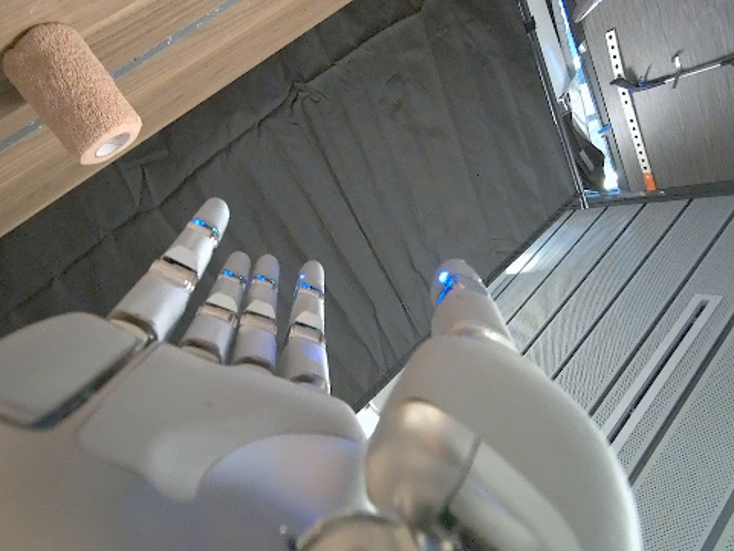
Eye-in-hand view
| estimated depth of pixel (655, 391) (millimeters) | 1456 |
| farther target (pixel (479, 63), pixel (182, 72)) | pixel (479, 63) |
| closest to lens, pixel (354, 302) or pixel (716, 325) | pixel (354, 302) |
| pixel (551, 279) observed depth (millimeters) | 2202 |
| pixel (387, 323) distance from lens (millimeters) | 1038 |
| spatial distance pixel (387, 323) to pixel (182, 72) (millimeters) | 781 |
